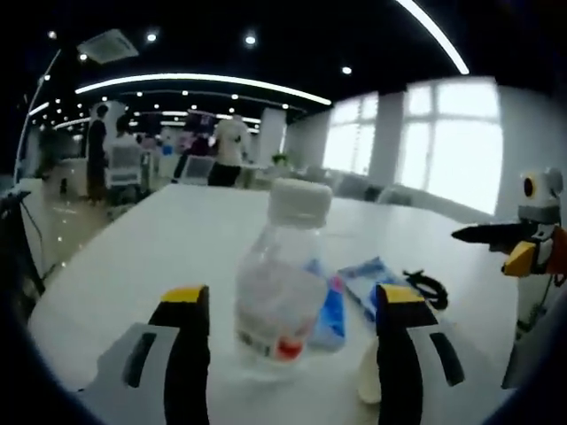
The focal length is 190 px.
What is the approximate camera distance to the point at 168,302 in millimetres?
74

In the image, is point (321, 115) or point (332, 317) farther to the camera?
point (321, 115)

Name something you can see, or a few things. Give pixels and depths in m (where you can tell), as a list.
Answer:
- blue packet [332,305]: 0.228 m
- clear plastic bottle [282,279]
- black cable [427,288]
- clear pouch [368,274]
- paper cup [368,381]
- white table [159,239]: 0.320 m

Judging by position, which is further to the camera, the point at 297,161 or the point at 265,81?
the point at 297,161

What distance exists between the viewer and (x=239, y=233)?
437 mm

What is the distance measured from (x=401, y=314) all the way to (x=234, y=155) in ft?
8.741

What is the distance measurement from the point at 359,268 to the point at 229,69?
4.358m

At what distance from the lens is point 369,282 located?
0.290 meters

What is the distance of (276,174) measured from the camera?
3149 mm

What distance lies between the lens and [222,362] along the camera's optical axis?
12.5 cm

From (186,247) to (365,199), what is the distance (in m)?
2.563

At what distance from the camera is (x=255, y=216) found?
58.4cm

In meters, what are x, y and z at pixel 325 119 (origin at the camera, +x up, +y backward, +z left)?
(2.366, -4.606, -0.924)

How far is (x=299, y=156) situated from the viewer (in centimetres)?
587.1

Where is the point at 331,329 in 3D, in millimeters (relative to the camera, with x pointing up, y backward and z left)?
(-132, -170, -44)

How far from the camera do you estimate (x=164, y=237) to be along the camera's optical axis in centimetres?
33.1

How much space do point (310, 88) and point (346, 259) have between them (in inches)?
186.47

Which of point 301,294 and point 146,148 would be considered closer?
point 301,294
